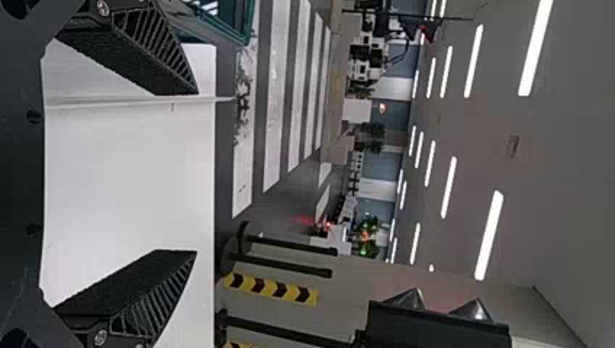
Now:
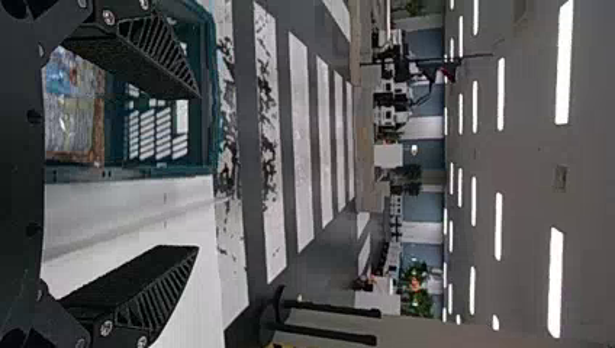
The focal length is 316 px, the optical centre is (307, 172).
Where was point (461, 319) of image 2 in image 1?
[401, 268]
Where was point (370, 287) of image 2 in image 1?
[325, 234]
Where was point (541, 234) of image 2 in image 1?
[485, 196]
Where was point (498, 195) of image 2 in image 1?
[453, 158]
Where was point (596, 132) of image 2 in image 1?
[551, 106]
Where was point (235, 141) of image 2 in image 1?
hidden
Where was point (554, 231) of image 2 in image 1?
[497, 193]
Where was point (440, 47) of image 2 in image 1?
[422, 4]
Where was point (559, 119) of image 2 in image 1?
[522, 91]
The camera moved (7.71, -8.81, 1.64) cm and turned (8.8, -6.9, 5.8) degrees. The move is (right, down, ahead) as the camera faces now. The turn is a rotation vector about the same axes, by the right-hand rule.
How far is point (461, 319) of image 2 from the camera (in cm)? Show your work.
In image 1: (401, 268)
Lens distortion: small
With the camera's turn undone = (401, 268) rotated by (-8.8, 6.9, -5.8) degrees = (465, 317)
Shift in x = 465 - 461 = 4 px, too small to triangulate
Depth by eye ~ 926.9 cm
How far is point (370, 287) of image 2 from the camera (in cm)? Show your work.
In image 1: (325, 234)
Lens distortion: small
With the camera's turn undone = (325, 234) rotated by (-8.8, 6.9, -5.8) degrees = (374, 283)
Shift in x = 374 - 370 = 4 px, too small to triangulate
Depth by eye ~ 679.4 cm
